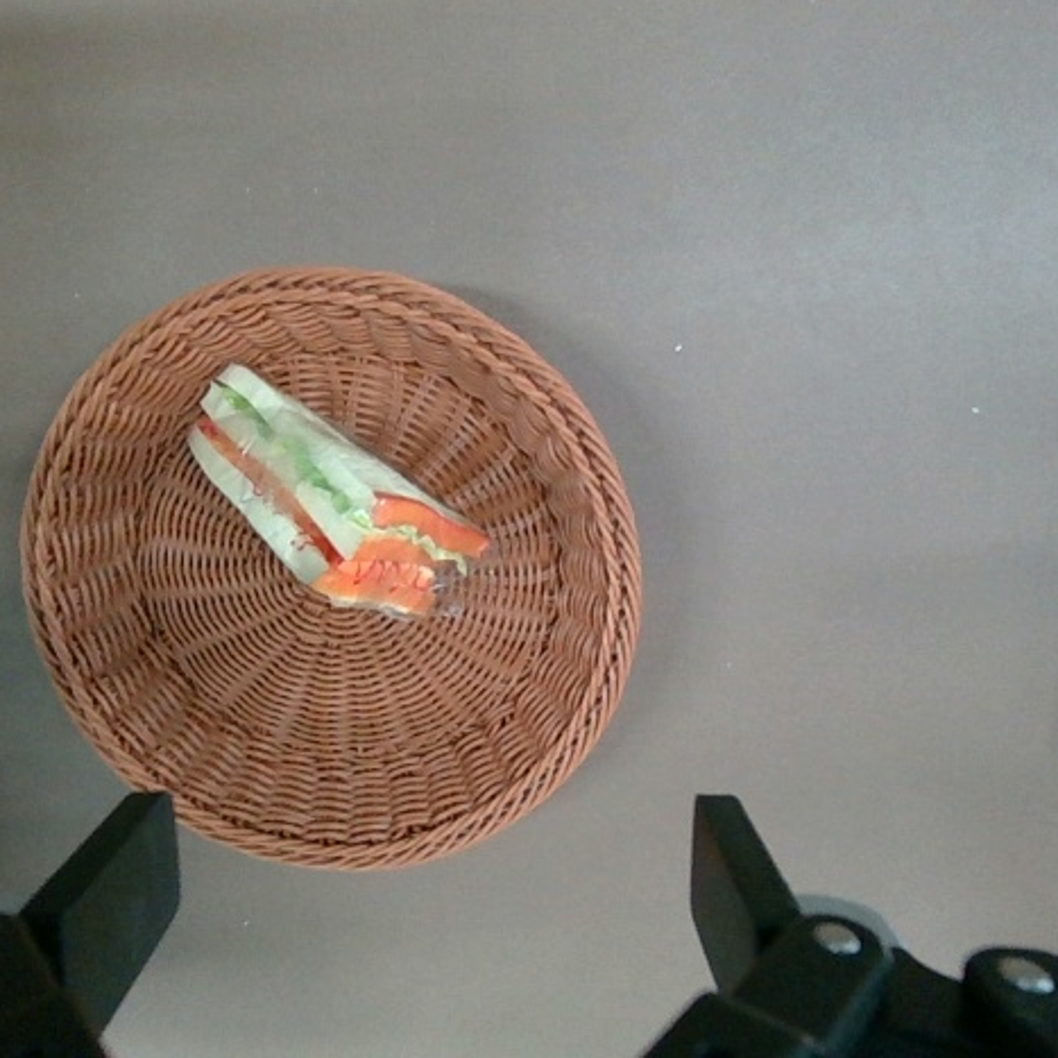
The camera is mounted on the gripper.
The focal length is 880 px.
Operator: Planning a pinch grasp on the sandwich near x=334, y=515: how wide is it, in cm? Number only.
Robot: 5.8
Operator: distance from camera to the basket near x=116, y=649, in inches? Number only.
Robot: 17.7
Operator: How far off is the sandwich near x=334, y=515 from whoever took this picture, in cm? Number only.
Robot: 33.7
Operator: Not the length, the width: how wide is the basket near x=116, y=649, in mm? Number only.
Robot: 293
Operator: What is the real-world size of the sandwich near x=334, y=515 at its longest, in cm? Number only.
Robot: 13.9
